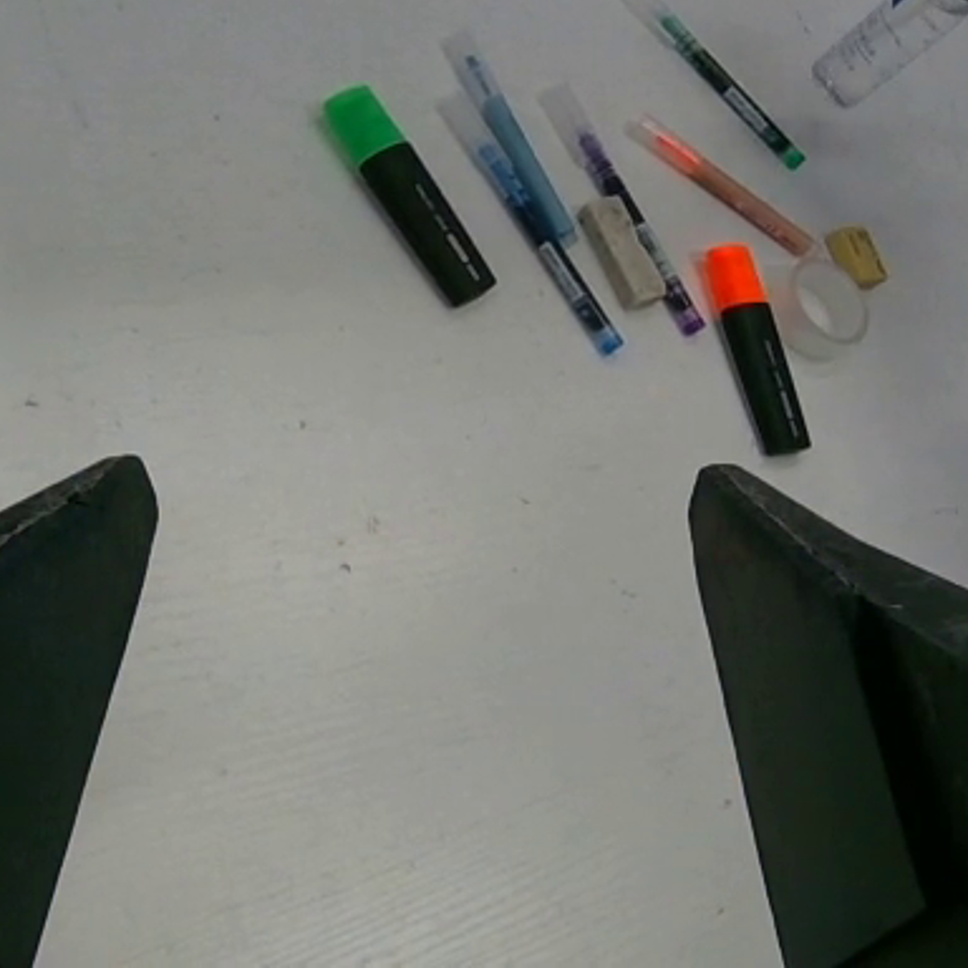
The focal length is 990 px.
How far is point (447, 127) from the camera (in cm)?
46.4
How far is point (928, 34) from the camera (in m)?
0.493
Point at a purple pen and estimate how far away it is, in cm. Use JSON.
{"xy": [563, 109], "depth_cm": 49.4}
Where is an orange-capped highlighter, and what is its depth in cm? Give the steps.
Position in the image: (754, 344)
Opposite edges: (721, 246), (790, 451)
Span in pixels = √((790 − 721)² + (451 − 246)²) = 216 px
True span ≈ 10.5 cm
Distance from the camera = focal length × true span ÷ span in pixels = 990 × 10.5 ÷ 216 = 48.1 cm
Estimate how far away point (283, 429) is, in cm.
37.1
